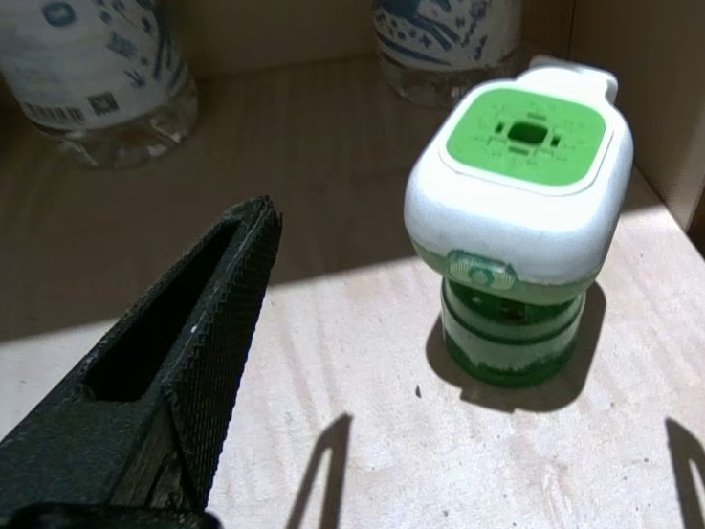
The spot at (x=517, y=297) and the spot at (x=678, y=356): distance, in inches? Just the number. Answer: 3.0
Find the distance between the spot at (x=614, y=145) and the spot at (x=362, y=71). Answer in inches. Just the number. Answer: 7.8
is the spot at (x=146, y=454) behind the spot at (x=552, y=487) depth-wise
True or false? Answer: false
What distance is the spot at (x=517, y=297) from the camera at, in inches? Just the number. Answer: 5.4
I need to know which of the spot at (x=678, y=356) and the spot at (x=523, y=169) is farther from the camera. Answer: spot at (x=678, y=356)
